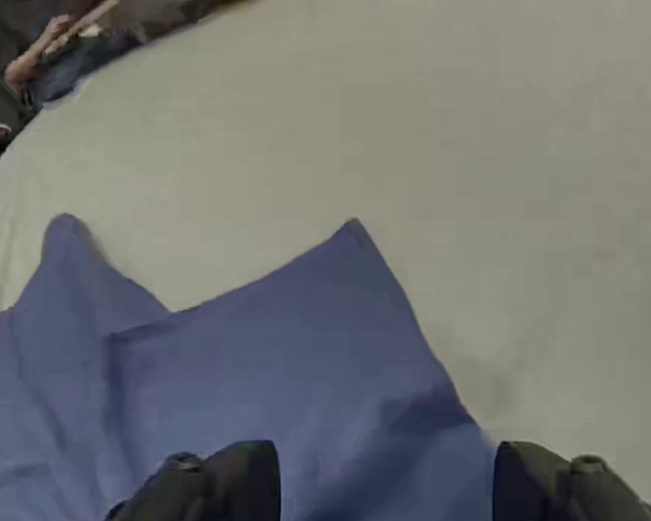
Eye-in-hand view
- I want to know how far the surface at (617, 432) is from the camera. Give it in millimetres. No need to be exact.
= 118
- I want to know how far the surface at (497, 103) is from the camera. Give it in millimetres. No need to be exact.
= 255
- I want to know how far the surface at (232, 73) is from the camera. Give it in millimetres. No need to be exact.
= 493
